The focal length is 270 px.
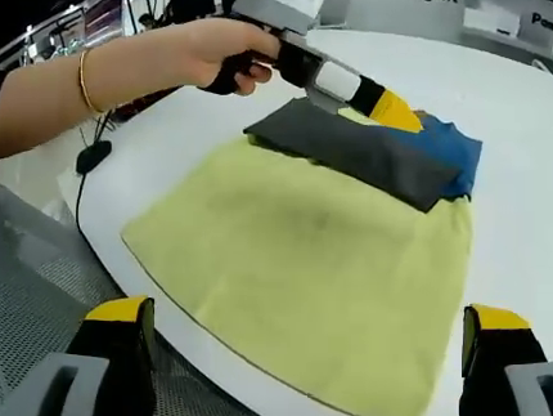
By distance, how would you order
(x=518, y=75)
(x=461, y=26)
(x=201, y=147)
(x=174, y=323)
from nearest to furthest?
(x=174, y=323) → (x=201, y=147) → (x=518, y=75) → (x=461, y=26)

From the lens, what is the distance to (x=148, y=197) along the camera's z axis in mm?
363

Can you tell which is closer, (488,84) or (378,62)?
(488,84)

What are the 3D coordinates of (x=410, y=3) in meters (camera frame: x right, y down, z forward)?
(1.213, -1.878, 1.746)

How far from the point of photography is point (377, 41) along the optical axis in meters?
0.776

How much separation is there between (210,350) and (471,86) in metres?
0.685

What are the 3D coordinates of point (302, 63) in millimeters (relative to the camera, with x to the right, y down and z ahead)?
(20, -117, 198)

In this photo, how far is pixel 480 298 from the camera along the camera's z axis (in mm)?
181

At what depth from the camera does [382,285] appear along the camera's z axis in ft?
0.712

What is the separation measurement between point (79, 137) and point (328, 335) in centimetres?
82.9

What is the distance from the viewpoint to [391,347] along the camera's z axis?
178 mm

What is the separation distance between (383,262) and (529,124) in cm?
44.8

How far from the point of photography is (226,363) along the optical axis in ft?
0.639

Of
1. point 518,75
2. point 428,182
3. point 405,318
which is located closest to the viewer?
point 405,318

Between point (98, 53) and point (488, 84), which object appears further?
point (488, 84)

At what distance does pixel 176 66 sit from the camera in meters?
0.159

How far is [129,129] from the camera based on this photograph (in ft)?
1.850

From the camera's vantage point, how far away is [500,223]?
8.80 inches

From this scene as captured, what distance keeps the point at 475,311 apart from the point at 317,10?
8.67 inches

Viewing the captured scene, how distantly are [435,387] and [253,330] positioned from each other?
0.503 ft

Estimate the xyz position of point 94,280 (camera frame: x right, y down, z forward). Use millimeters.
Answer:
(-228, 94, 276)

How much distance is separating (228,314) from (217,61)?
0.208m
